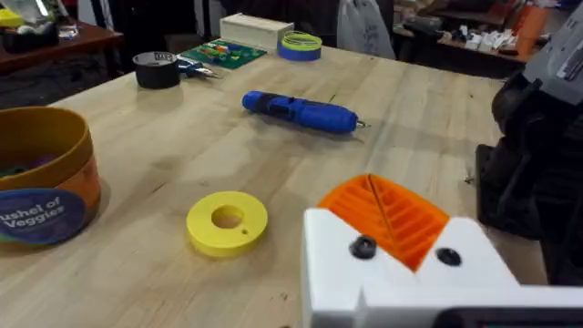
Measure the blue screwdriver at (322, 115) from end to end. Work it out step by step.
Physical size ≈ 23.4 cm
Endpoints: (242, 100), (369, 125)
Size in pixels = sqrt((369 - 242)^2 + (125 - 100)^2) = 129 px
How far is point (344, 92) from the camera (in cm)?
72.0
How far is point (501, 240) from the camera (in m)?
0.395
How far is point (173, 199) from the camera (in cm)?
40.8
